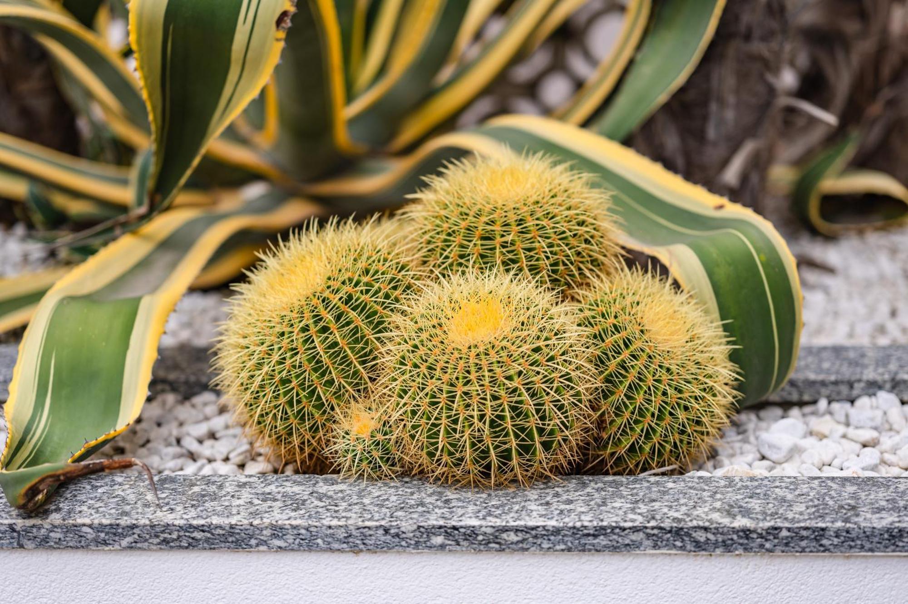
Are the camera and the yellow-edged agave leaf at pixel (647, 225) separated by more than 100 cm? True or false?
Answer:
True
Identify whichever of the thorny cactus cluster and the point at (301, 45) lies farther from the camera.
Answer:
point at (301, 45)
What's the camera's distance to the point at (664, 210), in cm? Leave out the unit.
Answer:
136
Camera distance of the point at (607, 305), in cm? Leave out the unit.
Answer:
119
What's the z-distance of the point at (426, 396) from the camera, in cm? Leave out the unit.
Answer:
109
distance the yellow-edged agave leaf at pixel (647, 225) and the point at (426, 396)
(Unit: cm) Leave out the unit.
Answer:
37
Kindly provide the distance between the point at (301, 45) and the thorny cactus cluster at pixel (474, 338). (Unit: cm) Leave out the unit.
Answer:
48
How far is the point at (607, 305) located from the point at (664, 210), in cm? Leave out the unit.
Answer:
21
